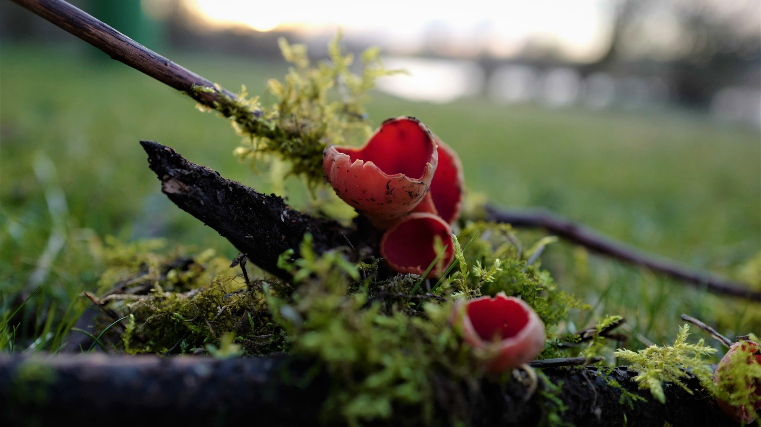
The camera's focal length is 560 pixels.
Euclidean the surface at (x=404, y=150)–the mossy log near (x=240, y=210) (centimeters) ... 6.1
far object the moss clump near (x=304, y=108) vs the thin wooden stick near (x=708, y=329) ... moss clump
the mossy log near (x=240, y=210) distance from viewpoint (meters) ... 0.159
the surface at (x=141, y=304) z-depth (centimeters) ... 17.1
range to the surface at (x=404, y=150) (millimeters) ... 191
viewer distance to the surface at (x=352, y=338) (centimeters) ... 12.0
